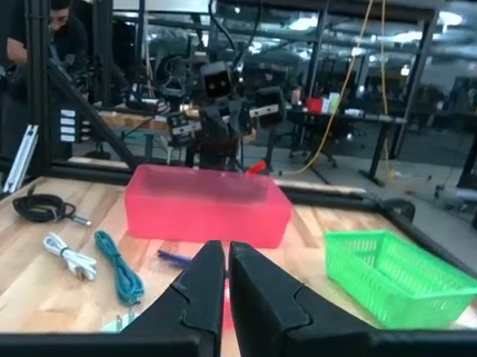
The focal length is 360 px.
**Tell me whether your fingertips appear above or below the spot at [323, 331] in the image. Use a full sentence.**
The fingertips appear above the spot at [323, 331] in the image.

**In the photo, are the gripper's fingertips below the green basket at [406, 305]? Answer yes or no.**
No.

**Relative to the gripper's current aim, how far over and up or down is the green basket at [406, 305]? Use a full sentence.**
Aiming the tool tip at the green basket without moving forward requires 212 millimeters right and 188 millimeters down.

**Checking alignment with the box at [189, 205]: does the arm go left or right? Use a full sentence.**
To line up with the box at [189, 205], the gripper must shift left.

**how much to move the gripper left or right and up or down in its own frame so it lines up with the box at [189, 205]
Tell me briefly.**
Shift 23 millimeters left and 141 millimeters down.

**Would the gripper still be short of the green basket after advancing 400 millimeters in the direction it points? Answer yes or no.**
No

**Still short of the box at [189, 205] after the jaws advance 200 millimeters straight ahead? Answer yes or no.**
Yes

